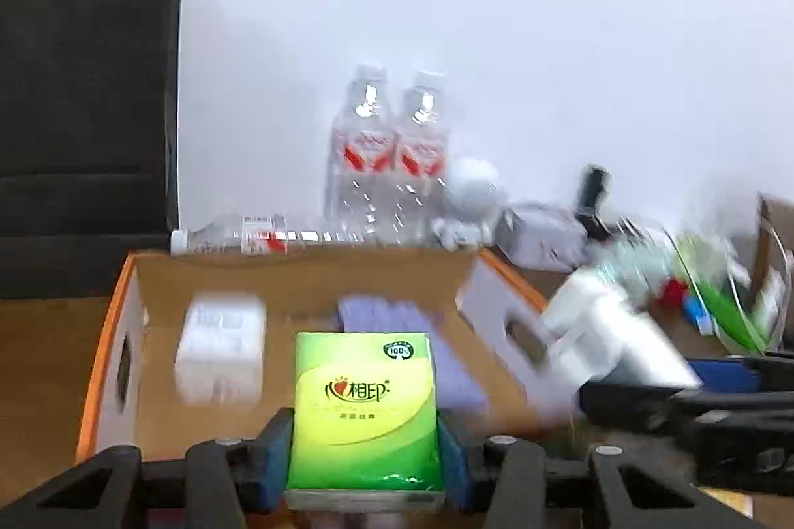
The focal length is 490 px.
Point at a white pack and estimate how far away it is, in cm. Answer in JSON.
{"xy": [221, 344], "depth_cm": 33.7}
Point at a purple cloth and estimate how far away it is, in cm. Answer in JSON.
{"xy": [455, 375], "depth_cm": 39.6}
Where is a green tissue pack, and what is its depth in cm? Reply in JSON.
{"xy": [365, 417], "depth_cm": 14.4}
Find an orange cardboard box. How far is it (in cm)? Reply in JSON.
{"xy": [110, 344], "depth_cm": 27.3}
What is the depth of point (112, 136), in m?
0.373
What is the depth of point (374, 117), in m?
0.510
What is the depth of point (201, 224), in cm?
56.1
